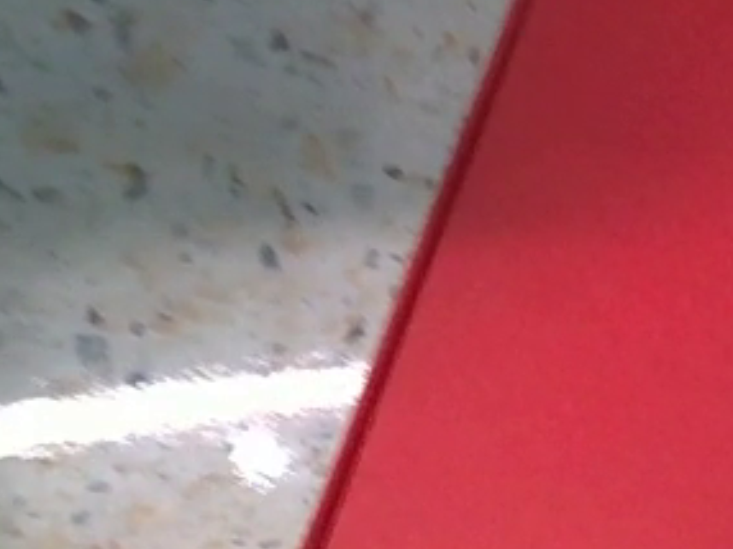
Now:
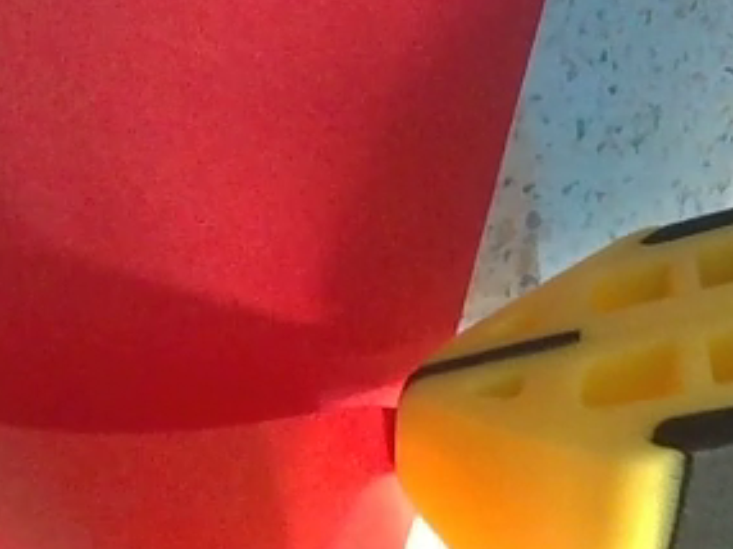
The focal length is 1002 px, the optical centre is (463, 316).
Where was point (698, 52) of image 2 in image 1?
out of view
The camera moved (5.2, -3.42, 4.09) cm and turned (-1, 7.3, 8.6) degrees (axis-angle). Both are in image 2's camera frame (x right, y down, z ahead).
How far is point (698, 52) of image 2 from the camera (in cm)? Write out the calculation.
Match in image 1: out of view, so can't triangulate
Depth ≈ 16.8 cm
